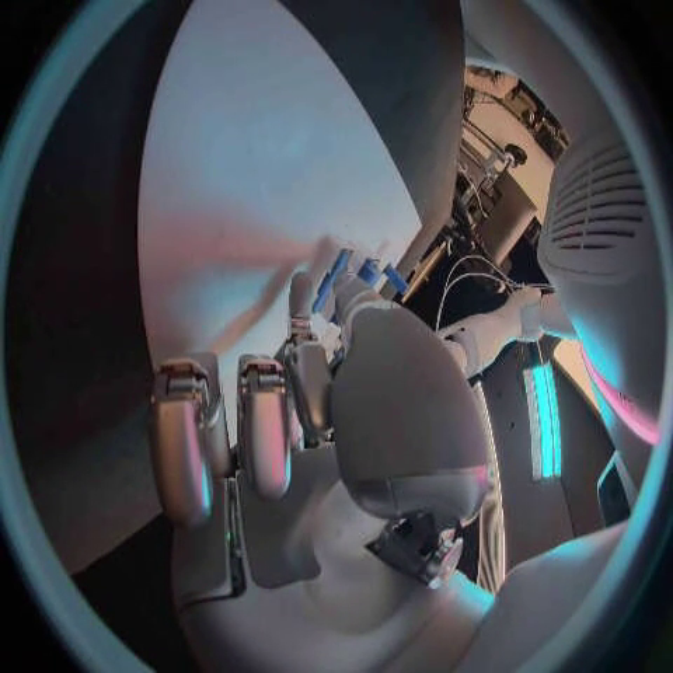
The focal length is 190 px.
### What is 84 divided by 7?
84 divided by 7 is 12.

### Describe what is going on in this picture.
A round, fisheye-style view shows a grey and white robotic hand with its fingers in front of a smooth, pale panel. A few small blue pieces are near the fingertips. On the right are light-coloured robot parts with a vented section and cyan and pink light, with a cluttered area behind.

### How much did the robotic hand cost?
The photo doesn't show the price of the hand, so I can't tell.

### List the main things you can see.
A robotic hand, a pale panel, small blue pieces, thin white cables, light-coloured robot parts with vents, and a bright cyan strip.

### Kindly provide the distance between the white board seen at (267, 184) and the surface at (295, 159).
0.6 inches.

